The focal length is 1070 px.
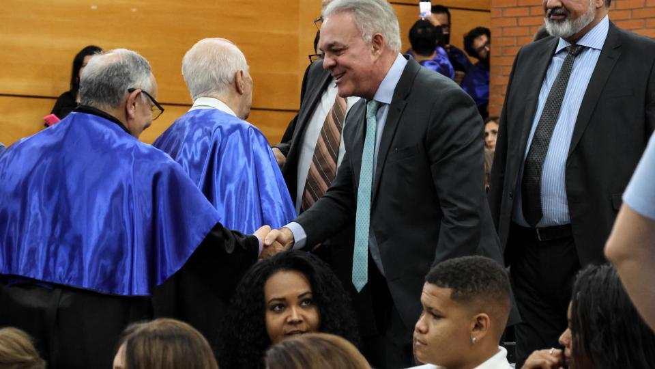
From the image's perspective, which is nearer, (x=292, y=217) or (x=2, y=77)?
(x=292, y=217)

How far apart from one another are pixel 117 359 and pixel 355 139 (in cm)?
146

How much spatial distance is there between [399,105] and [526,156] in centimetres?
63

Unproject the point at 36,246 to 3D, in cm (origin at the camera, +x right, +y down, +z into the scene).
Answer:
(-102, 22, 375)

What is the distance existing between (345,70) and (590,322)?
1.61 meters

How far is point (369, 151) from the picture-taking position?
3.88 meters

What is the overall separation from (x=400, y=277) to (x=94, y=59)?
1391mm

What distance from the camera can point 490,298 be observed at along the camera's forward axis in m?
3.25

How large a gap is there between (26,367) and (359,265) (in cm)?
125

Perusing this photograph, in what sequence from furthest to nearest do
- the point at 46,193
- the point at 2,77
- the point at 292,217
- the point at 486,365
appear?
the point at 2,77, the point at 292,217, the point at 46,193, the point at 486,365

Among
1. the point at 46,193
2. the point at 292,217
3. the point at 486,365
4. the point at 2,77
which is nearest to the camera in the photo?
the point at 486,365

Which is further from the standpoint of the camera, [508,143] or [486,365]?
[508,143]

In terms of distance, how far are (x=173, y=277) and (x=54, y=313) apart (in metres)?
0.49

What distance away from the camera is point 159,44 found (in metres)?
7.66

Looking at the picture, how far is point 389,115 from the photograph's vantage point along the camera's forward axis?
3809mm

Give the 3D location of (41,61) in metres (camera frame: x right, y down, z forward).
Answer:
(-1.94, -0.83, 7.26)

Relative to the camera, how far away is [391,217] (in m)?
3.76

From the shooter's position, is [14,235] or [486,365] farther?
[14,235]

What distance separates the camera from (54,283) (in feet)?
12.3

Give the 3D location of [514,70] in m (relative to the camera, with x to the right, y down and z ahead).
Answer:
(0.77, -0.47, 4.41)

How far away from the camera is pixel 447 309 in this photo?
10.5ft

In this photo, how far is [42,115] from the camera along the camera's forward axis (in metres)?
7.27

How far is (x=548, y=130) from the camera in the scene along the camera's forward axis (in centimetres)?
408
